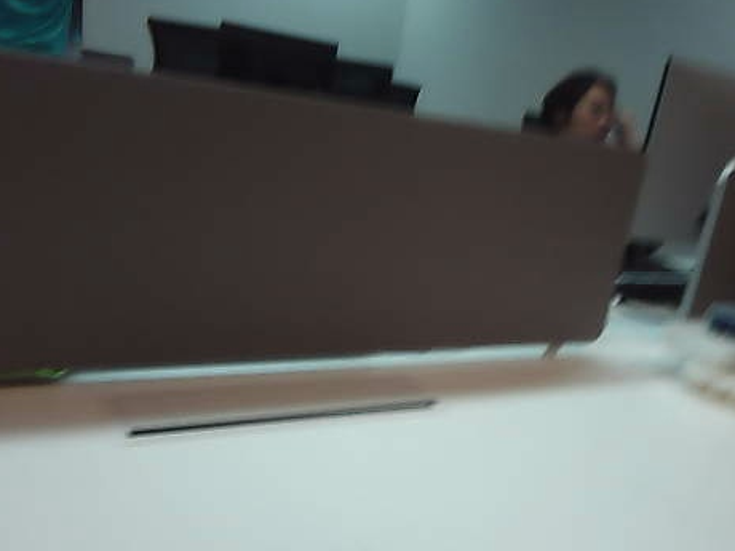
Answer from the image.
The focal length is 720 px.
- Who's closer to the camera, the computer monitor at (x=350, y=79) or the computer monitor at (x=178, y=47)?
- The computer monitor at (x=178, y=47).
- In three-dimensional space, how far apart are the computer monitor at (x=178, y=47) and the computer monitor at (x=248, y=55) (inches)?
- 6.7 in.
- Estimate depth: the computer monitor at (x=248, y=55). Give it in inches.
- 72.6 in.
